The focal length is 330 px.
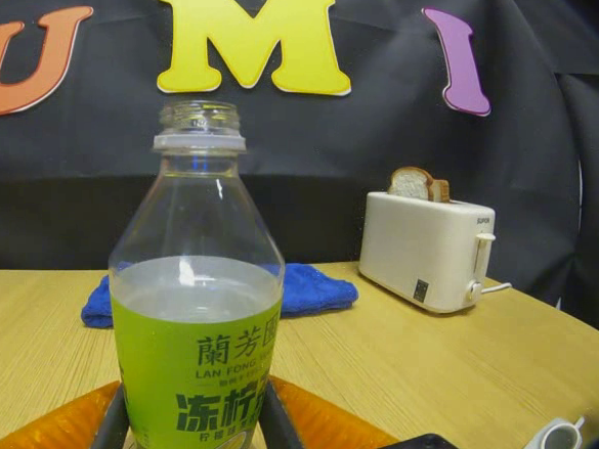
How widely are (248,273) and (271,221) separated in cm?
43.5

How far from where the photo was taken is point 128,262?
0.286 ft

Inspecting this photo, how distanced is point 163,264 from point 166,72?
0.501 metres

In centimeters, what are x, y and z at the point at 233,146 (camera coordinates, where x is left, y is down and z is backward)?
(2.0, -2.9, -10.2)

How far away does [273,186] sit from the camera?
51.5 centimetres

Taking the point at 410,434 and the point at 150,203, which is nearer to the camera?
the point at 150,203

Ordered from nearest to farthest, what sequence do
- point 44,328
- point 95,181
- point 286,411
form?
point 286,411, point 44,328, point 95,181

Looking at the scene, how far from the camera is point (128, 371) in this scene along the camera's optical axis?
88 mm

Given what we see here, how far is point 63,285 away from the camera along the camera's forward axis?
369 millimetres

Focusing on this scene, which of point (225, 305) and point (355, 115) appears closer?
point (225, 305)

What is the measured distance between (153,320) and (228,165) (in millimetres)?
60

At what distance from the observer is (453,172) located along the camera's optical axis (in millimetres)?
672

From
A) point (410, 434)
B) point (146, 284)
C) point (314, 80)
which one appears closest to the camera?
point (146, 284)

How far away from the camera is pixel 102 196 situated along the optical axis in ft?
1.448

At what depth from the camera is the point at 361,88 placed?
558 millimetres

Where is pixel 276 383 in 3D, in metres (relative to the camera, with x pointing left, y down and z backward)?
(0.005, 0.079, -0.131)

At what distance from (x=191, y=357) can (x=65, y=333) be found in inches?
10.91

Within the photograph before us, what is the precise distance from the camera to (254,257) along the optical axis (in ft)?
0.323

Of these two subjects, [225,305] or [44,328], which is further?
[44,328]

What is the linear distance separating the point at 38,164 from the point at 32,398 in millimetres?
433

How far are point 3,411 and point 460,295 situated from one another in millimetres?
500

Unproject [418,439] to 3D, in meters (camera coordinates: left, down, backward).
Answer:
(-0.046, 0.073, -0.079)

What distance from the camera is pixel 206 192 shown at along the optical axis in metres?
0.096
